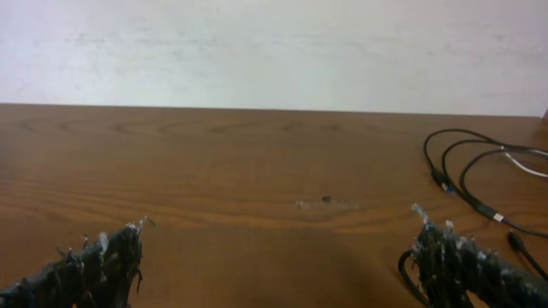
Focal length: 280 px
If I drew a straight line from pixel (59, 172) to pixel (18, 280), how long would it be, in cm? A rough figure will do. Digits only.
19

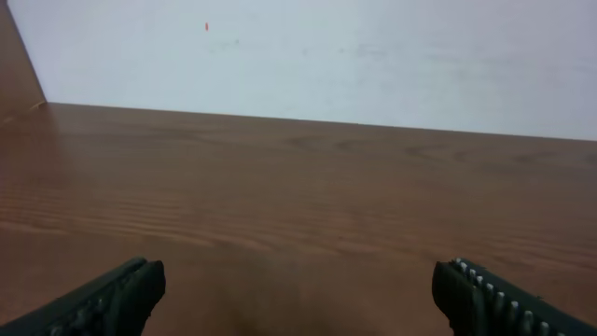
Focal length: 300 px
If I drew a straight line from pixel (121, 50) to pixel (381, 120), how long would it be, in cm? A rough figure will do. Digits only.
52

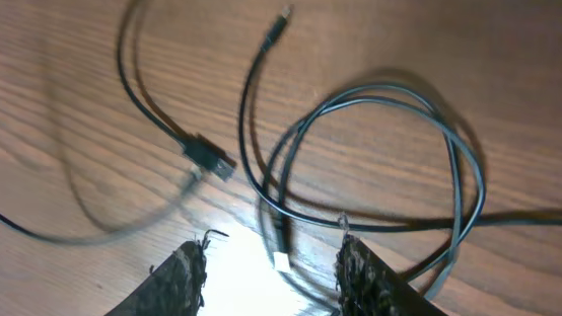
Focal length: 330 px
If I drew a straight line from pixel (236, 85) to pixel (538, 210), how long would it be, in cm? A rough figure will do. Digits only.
21

